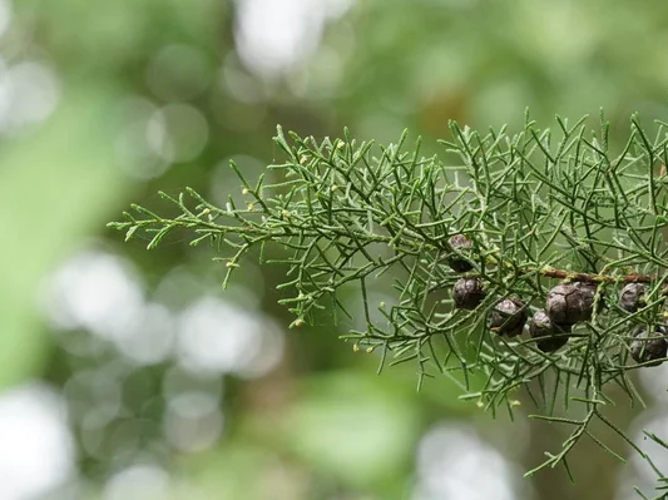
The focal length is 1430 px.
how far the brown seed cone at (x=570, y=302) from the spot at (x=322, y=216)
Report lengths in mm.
64 mm
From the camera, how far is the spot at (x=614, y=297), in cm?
35.1 cm
